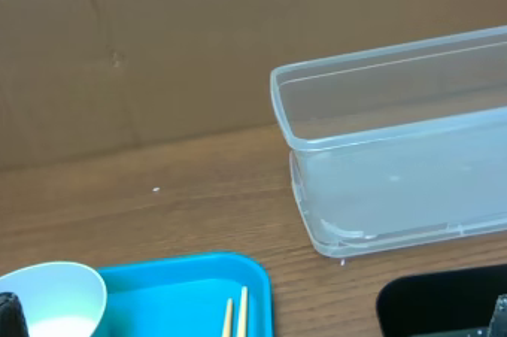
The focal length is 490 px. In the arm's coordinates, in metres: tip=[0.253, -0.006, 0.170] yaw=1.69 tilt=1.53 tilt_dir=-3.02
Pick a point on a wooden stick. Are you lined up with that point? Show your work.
Wooden stick: pixel (227, 318)
Where the gripper would land if it went straight down: below the image
Offset right in the image ≈ -0.051 m
Offset up in the image ≈ 0.174 m
Image right, in the arm's axes = (cos(yaw), sin(yaw)) = (cos(1.69), sin(1.69)) = (-0.119, 0.993)
Image up, in the arm's axes = (-sin(yaw), cos(yaw)) = (-0.993, -0.119)
Move = offset right · image right + offset up · image up = -0.051 · (-0.119, 0.993) + 0.174 · (-0.993, -0.119) = (-0.167, -0.071) m
Goal = tip + move = (0.253, -0.006) + (-0.167, -0.071) = (0.086, -0.077) m
Distance to move = √((-0.167)² + (-0.071)²) = 0.181 m
Lined up (within 0.02 m)? 0.181 ≥ 0.02, so no
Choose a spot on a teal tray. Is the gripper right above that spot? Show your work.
Teal tray: pixel (172, 293)
Where the gripper would land if it went straight down: below the image
Offset right in the image ≈ -0.097 m
Offset up in the image ≈ 0.212 m
Image right, in the arm's axes = (cos(yaw), sin(yaw)) = (cos(1.69), sin(1.69)) = (-0.119, 0.993)
Image up, in the arm's axes = (-sin(yaw), cos(yaw)) = (-0.993, -0.119)
Move = offset right · image right + offset up · image up = -0.097 · (-0.119, 0.993) + 0.212 · (-0.993, -0.119) = (-0.199, -0.122) m
Goal = tip + move = (0.253, -0.006) + (-0.199, -0.122) = (0.054, -0.128) m
Distance to move = √((-0.199)² + (-0.122)²) = 0.233 m
Lined up (within 0.02 m)? 0.233 ≥ 0.02, so no
